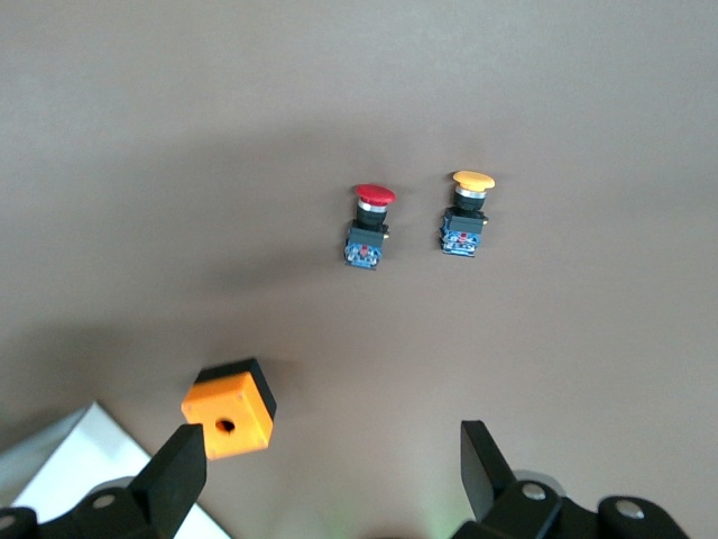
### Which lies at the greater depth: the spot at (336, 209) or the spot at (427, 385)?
the spot at (427, 385)

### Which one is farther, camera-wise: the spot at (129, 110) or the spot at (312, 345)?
the spot at (312, 345)

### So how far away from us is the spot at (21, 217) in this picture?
437 millimeters

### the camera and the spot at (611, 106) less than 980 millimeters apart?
yes

